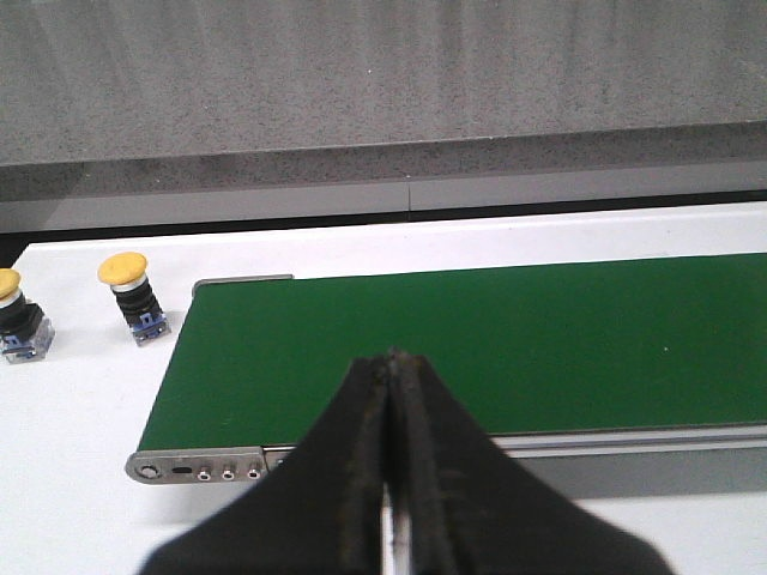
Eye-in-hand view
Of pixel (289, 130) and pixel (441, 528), pixel (289, 130) is lower.
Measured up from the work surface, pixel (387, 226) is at 0.0 cm.
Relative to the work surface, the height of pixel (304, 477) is 29.1 cm.
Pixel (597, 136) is 8.9 cm above the work surface.
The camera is 35.7 cm above the work surface.
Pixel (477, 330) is 6.7 cm above the work surface.
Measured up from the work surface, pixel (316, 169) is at 7.1 cm.
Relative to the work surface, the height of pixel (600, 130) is 9.5 cm.
